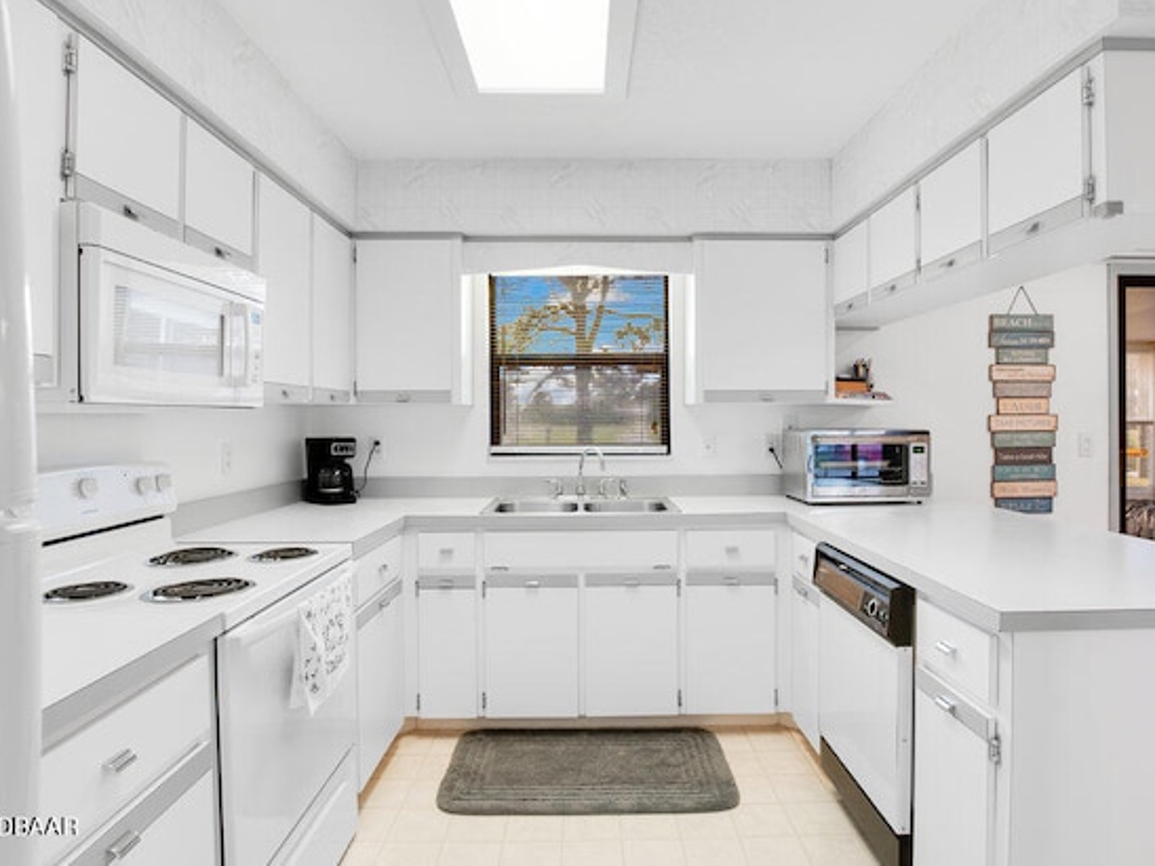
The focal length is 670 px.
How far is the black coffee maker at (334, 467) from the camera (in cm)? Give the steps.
Endpoints: (330, 437), (330, 504)
Actual span ≈ 29.9 cm
Span in the image = 504 - 437 = 67 px
Depth = focal length × actual span / span in the image = 670 × 29.9 / 67 = 299.0 cm
